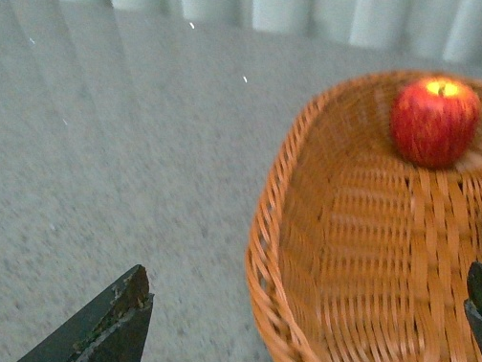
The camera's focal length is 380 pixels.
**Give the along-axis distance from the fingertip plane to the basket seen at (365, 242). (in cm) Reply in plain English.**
The forward offset of the basket seen at (365, 242) from the gripper's fingertips along the gripper's axis is 14 cm.

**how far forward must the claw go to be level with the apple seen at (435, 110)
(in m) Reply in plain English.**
The approach depth from the fingertips to the apple seen at (435, 110) is about 0.21 m.

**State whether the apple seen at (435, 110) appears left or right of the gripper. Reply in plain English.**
Compared with the jaws, the apple seen at (435, 110) is off to the right.

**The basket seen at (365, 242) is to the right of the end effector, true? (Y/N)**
Y.

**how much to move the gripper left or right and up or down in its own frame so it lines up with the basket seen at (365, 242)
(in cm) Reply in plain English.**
The alignment correction needed for the basket seen at (365, 242) in the gripper's frame is 6 cm right and 10 cm down.

